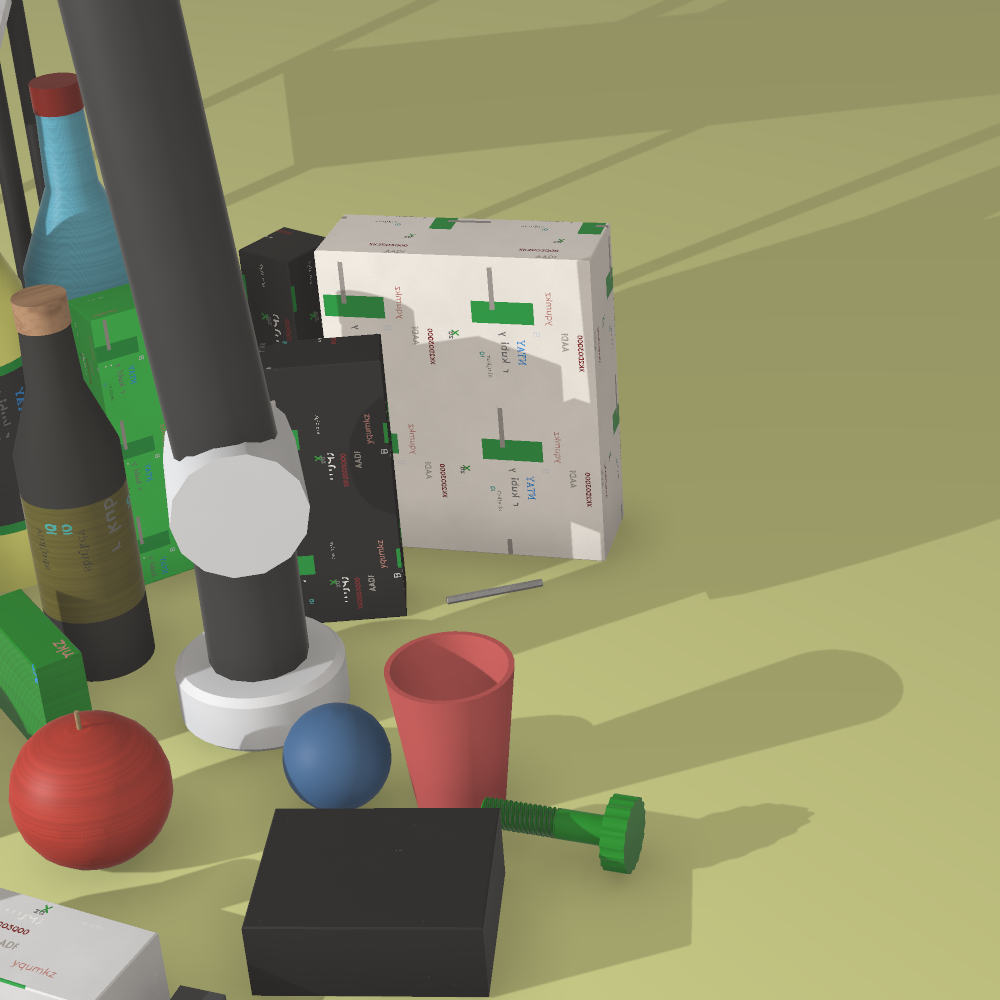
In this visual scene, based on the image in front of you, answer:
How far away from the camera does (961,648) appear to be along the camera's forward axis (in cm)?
125.7

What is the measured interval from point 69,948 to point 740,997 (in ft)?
1.011

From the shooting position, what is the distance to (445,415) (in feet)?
4.409

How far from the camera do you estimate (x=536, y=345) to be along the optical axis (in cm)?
130.5

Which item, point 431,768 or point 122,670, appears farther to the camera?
point 122,670

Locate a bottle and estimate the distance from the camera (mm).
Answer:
(76, 497), 1230 mm

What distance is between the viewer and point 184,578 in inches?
54.49

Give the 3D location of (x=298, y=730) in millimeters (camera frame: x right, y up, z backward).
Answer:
(-104, -119, -1143)

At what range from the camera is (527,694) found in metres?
1.247

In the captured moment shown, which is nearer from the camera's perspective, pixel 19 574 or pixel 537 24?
pixel 19 574

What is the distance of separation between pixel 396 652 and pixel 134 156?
0.282m

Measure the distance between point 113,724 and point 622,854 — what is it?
0.864 feet

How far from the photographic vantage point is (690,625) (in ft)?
4.257

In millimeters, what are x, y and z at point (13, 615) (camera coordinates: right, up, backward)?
(-268, -64, -1224)

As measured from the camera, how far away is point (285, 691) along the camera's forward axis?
1.203 meters

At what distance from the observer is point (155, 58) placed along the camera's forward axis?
1044 mm

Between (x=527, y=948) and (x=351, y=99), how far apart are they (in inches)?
49.91

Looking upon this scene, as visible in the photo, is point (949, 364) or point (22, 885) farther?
point (949, 364)
